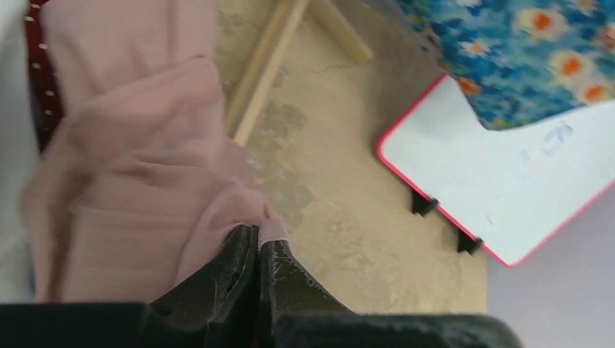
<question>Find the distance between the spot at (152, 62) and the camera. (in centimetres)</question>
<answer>Maybe 17.5 centimetres.</answer>
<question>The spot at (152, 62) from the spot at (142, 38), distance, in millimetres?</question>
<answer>That's roughly 12 millimetres.</answer>
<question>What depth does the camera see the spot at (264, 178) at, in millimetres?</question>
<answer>Maybe 402 millimetres.</answer>
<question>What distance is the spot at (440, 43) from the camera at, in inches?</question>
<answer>Around 12.7 inches.</answer>
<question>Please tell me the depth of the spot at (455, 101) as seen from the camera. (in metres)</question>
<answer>About 0.510 metres.</answer>
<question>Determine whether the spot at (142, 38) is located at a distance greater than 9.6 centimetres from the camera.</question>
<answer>yes</answer>
